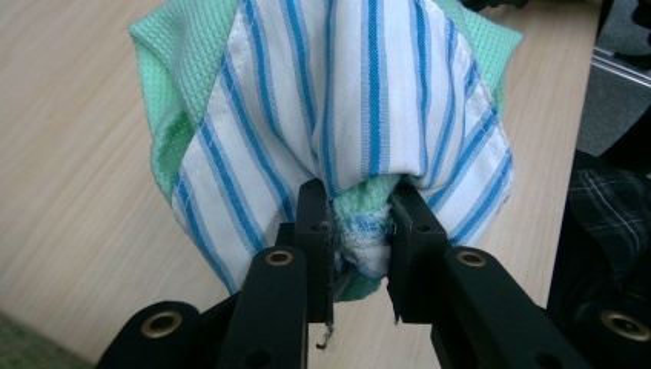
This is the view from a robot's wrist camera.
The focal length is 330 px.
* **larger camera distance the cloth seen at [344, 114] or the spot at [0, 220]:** the spot at [0, 220]
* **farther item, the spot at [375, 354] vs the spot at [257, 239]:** the spot at [375, 354]
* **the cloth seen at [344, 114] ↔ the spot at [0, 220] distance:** 295 mm
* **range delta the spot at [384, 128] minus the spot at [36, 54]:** -211 mm
